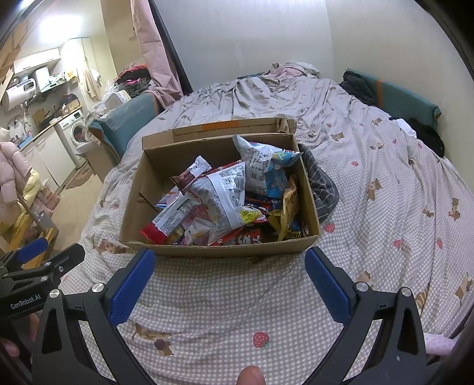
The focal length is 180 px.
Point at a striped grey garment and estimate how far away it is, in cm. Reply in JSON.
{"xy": [325, 191], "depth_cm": 30.3}
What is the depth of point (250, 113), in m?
0.676
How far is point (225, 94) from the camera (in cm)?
112.3
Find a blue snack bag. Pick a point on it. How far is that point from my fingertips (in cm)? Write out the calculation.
Where the fingertips would meet: at (231, 247), depth ≈ 12.9 cm
Blue snack bag: at (265, 160), depth ≈ 26.4 cm
Ahead = object depth − fingertip depth = 26.4 − 12.9 = 13.5 cm
Right of the fingertips ≈ 5.3 cm
Down from the fingertips ≈ -9.0 cm
Distance = √(ahead² + right² + down²) = √(13.5² + 5.3² + (-9.0)²) = 17.1 cm
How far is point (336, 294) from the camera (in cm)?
6.5
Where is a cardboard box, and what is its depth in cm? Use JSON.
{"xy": [166, 157], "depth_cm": 33.5}
